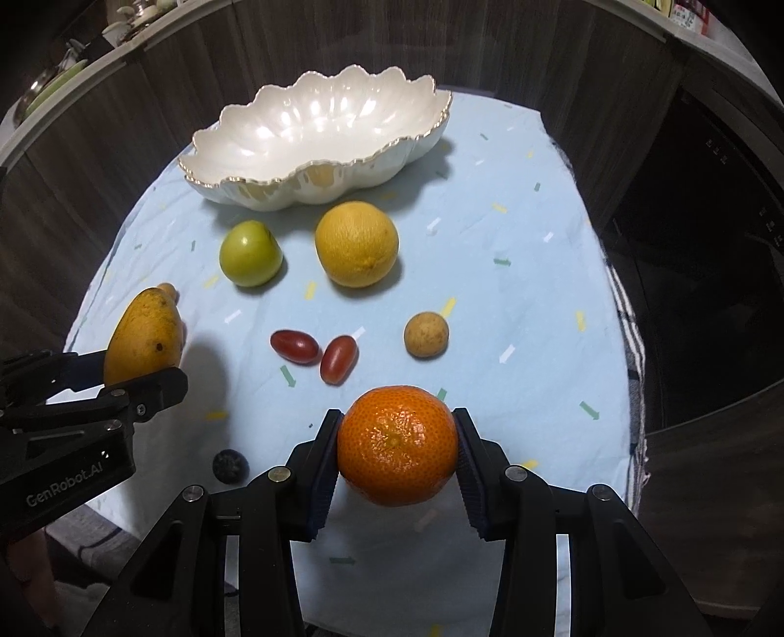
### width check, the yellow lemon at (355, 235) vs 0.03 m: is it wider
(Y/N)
Y.

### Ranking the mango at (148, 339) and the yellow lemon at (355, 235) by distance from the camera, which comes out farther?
yellow lemon

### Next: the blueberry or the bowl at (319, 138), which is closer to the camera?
blueberry

